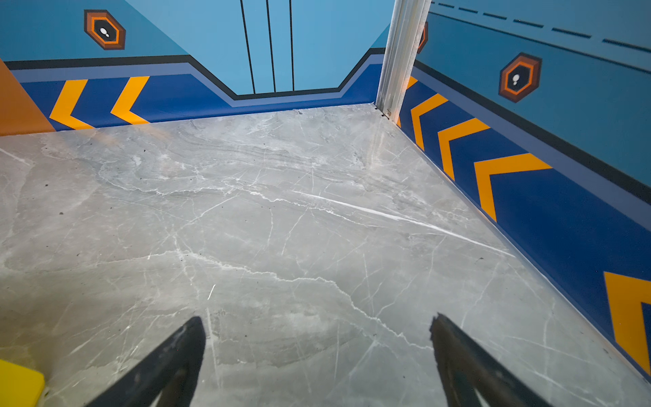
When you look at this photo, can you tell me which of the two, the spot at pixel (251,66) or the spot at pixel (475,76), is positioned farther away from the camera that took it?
the spot at pixel (251,66)

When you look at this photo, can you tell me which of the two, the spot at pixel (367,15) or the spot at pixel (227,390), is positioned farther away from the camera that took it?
the spot at pixel (367,15)

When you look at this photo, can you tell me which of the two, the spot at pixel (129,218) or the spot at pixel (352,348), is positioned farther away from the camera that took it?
the spot at pixel (129,218)

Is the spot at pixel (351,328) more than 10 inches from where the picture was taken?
no

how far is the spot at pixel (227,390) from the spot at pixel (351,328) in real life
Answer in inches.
about 3.5 inches

